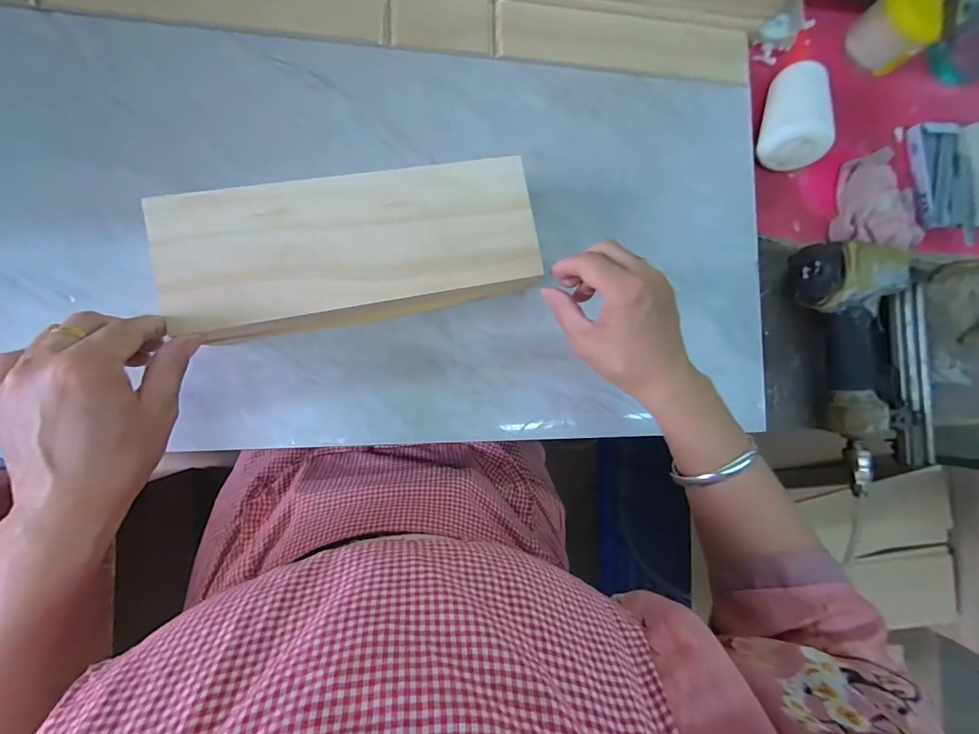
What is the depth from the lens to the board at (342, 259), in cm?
32.9
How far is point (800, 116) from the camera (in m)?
0.42
